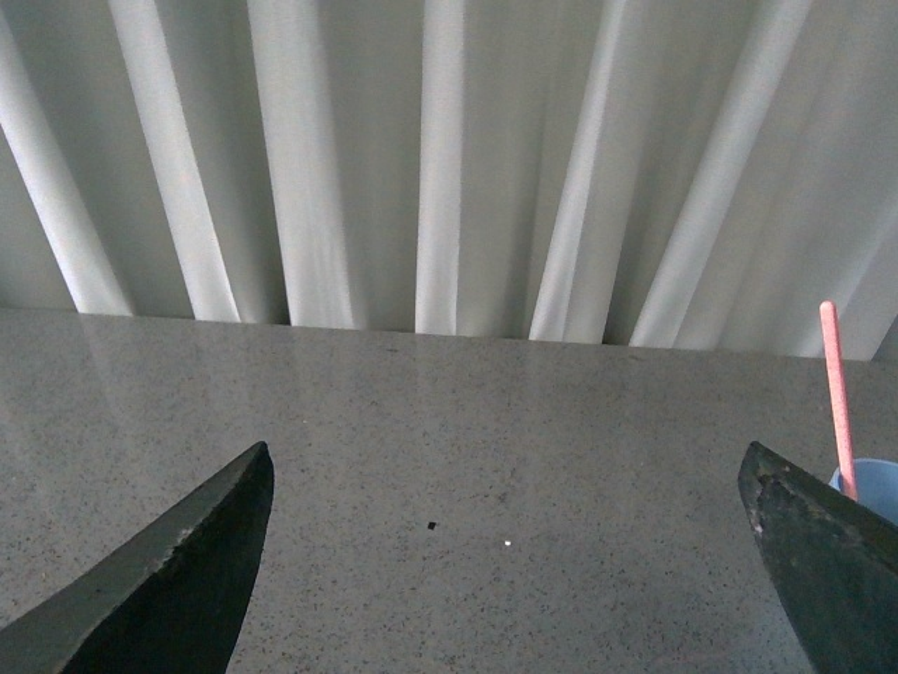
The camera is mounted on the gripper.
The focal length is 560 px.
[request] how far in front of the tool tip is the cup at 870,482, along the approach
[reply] 188 mm
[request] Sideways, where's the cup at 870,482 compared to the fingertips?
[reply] 265 mm to the right
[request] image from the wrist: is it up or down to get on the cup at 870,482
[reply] down
